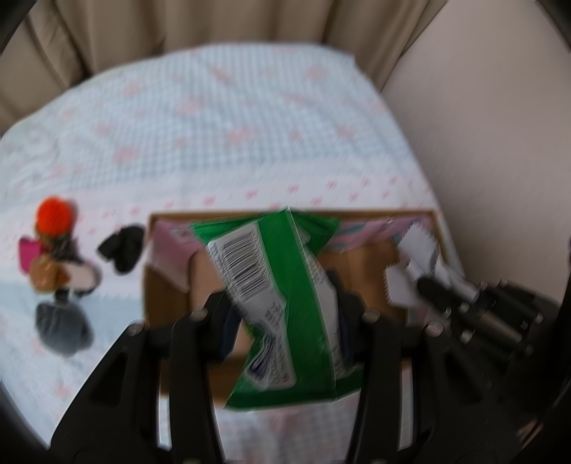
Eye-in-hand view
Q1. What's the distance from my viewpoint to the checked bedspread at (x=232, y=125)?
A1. Seen from the camera, the checked bedspread at (x=232, y=125) lies at a depth of 31.8cm.

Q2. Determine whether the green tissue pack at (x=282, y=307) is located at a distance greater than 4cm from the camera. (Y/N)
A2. Y

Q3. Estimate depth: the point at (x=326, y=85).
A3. The depth of the point at (x=326, y=85) is 38.1cm.

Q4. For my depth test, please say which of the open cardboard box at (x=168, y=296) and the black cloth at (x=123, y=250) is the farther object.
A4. As for the open cardboard box at (x=168, y=296) and the black cloth at (x=123, y=250), the farther away is the black cloth.

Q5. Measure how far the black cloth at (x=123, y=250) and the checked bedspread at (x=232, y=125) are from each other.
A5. The black cloth at (x=123, y=250) and the checked bedspread at (x=232, y=125) are 24.4cm apart.

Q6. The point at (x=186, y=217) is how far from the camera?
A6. From where the picture was taken, the point at (x=186, y=217) is about 17.2cm away.

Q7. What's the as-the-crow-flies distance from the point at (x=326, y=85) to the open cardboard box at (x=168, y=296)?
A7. The Euclidean distance from the point at (x=326, y=85) to the open cardboard box at (x=168, y=296) measures 44.5cm.

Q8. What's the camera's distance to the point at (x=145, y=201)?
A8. From the lens, the point at (x=145, y=201) is about 25.8cm away.

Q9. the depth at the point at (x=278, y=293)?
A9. The point at (x=278, y=293) sits 8.9cm from the camera.

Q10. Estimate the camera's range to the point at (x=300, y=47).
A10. The point at (x=300, y=47) has a depth from the camera of 39.2cm.

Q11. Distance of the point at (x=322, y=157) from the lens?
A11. The point at (x=322, y=157) has a depth from the camera of 32.6cm.

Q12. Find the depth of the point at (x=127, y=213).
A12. The camera is separated from the point at (x=127, y=213) by 24.7cm.

